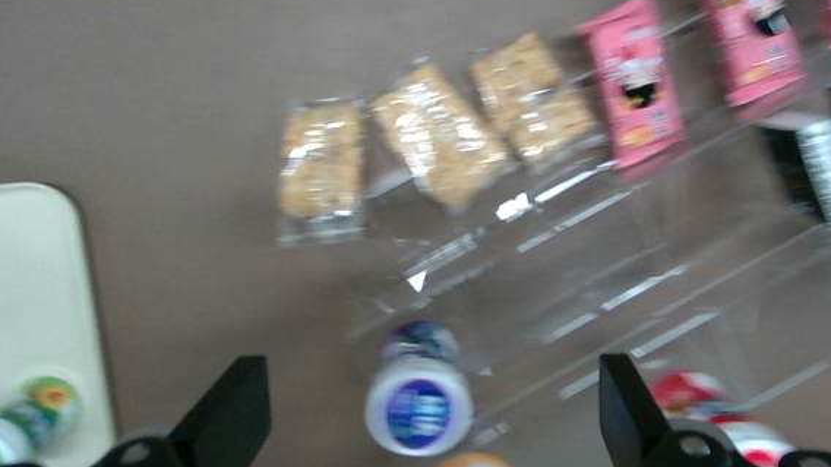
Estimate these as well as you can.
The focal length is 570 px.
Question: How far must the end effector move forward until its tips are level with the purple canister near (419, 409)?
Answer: approx. 161 mm

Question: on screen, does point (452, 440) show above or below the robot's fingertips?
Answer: below

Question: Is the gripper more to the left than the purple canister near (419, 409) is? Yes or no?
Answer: no

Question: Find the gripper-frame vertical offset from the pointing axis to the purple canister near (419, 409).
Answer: down: 111 mm

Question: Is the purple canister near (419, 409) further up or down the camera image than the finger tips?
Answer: down

